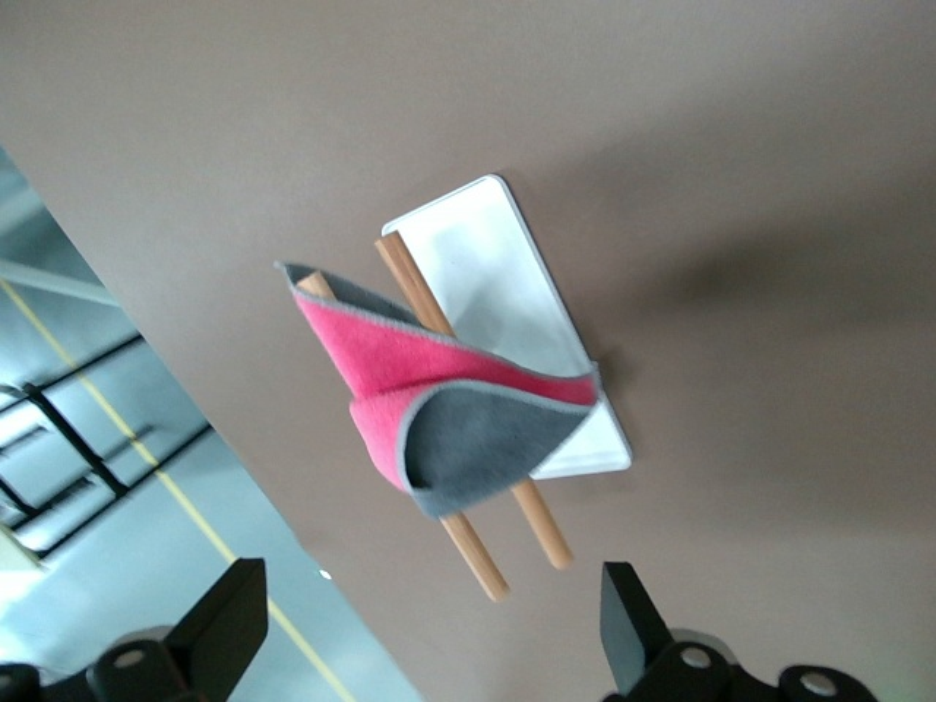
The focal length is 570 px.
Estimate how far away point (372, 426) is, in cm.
30.6
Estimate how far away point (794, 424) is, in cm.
36.6
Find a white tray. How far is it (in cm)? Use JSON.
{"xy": [470, 242], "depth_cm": 39.2}
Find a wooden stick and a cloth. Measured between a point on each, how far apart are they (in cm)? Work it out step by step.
Wooden stick: at (391, 244), depth ~ 29.6 cm
Cloth: at (457, 423), depth ~ 31.4 cm
Difference in the image plane ~ 10.1 cm
Depth difference = 31.4 - 29.6 = 1.8 cm
Distance = sqrt(difference in the image plane**2 + depth difference**2) = sqrt(10.1**2 + 1.8**2) = 10.3 cm
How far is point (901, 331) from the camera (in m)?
0.312
